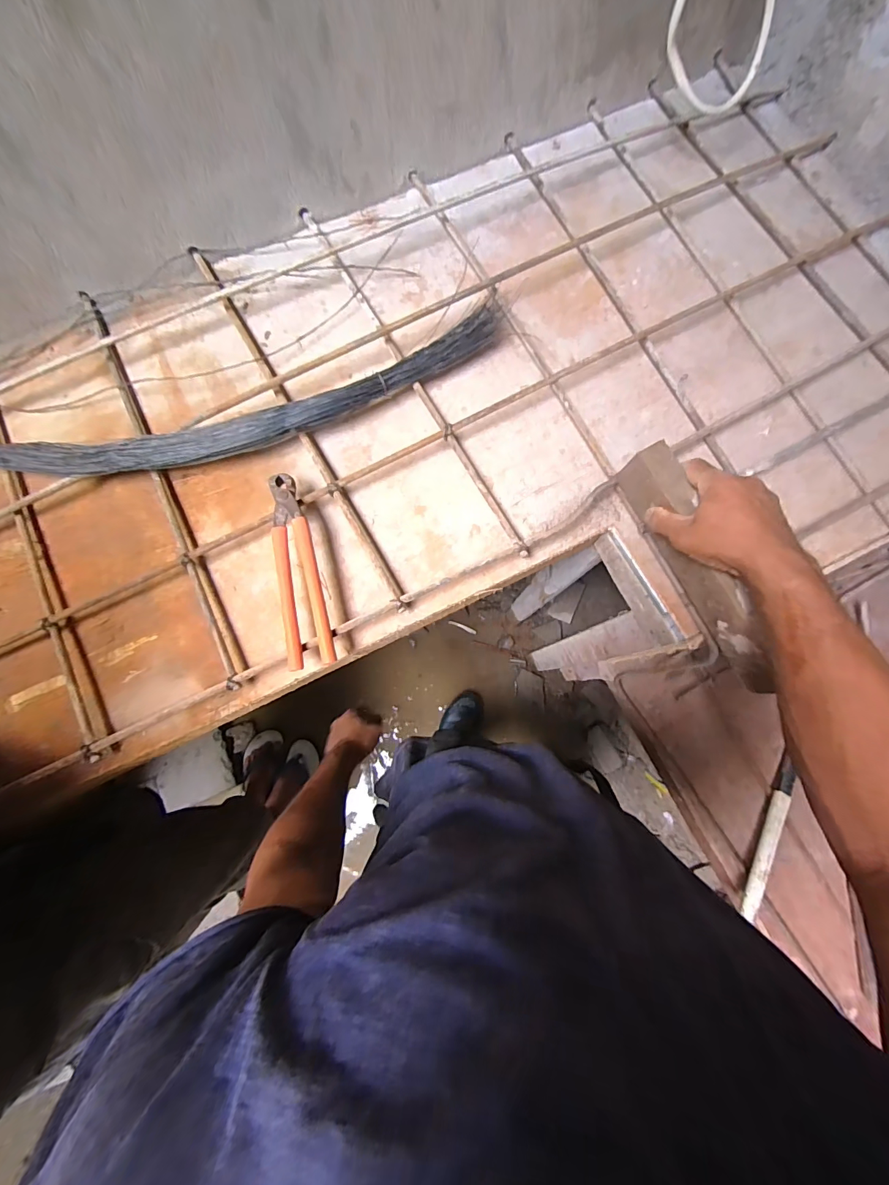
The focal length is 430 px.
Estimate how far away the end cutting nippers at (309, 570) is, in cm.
48.5
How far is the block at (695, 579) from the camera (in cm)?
46.0
